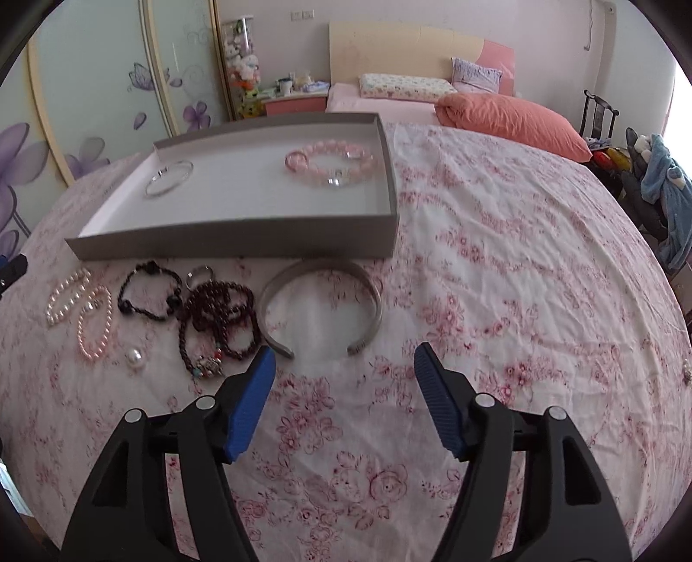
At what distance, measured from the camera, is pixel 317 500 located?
86 millimetres

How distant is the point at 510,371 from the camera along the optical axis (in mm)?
119

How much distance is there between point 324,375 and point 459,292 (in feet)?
0.304

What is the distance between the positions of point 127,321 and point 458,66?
225.3cm

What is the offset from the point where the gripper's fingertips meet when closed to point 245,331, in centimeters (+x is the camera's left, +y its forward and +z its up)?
(5.7, 1.1, 0.8)

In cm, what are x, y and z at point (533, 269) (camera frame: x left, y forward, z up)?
(-14.0, 16.3, 0.9)

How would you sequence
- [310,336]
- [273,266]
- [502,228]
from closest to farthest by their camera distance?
[310,336] < [273,266] < [502,228]

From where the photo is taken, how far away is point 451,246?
0.176 metres

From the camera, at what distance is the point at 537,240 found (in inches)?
7.15

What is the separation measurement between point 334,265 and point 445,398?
0.350 feet

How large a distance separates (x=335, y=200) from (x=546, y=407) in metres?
0.207

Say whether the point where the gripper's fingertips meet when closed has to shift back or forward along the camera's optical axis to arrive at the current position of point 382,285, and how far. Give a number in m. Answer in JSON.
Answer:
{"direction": "forward", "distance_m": 0.028}

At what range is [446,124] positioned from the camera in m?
1.084

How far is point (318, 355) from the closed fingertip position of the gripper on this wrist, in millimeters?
15

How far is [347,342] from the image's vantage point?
13.5 centimetres

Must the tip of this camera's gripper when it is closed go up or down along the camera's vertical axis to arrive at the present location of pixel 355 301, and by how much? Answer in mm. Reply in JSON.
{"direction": "up", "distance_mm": 24}

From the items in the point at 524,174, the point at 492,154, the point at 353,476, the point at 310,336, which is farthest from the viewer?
the point at 492,154

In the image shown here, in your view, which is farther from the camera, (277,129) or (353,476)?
(277,129)

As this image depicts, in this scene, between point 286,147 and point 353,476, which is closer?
point 353,476

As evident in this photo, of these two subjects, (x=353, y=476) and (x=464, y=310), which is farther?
(x=464, y=310)

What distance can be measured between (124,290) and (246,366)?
0.133 m

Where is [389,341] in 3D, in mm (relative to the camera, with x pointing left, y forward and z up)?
(-23, 135, -32)

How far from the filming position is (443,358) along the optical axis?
0.127m

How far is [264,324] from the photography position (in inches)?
5.35

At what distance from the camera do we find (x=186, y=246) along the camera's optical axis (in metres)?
0.163

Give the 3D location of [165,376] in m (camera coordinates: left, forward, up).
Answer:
(0.103, 0.120, -0.055)

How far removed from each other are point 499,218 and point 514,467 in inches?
7.44
